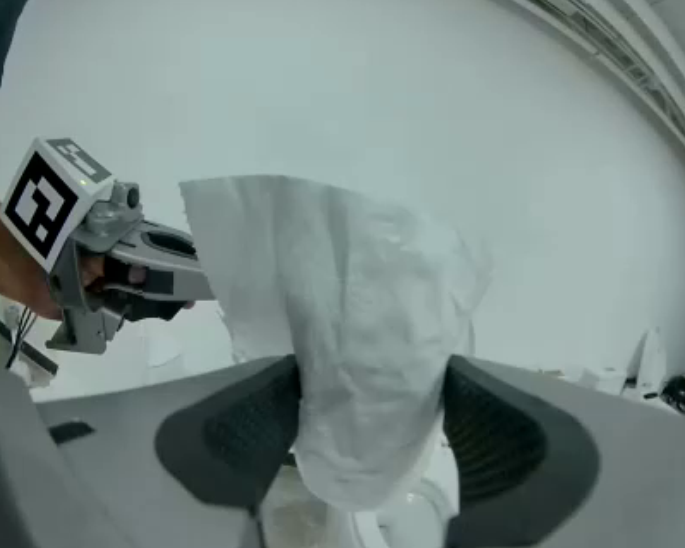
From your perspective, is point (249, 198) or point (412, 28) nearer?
point (249, 198)

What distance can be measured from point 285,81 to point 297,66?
8.2 centimetres

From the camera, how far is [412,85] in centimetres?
84.1

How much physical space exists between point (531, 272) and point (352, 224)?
1.304m

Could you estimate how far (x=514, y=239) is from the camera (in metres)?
1.010

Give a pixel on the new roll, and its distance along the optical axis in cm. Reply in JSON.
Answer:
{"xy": [351, 340], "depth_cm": 9.8}

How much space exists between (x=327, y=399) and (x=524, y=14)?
1853mm

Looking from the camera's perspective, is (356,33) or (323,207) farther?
(356,33)

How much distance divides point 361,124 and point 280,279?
0.949 meters

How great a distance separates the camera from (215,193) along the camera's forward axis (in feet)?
0.349

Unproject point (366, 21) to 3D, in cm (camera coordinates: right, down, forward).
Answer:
(7.6, -103.9, 76.8)

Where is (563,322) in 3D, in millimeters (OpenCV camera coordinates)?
(1179, 308, 1130)

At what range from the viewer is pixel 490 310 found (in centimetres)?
106.6

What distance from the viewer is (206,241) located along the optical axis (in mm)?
111

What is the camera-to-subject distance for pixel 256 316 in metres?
0.114

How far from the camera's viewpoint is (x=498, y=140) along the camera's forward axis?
0.911 metres

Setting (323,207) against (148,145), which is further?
(148,145)

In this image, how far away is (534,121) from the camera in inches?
35.49
